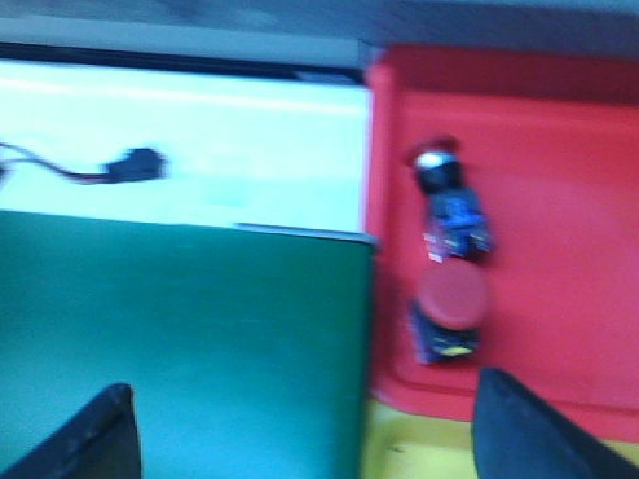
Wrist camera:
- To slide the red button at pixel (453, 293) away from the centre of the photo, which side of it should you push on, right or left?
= left
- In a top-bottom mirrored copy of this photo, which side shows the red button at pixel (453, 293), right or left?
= right
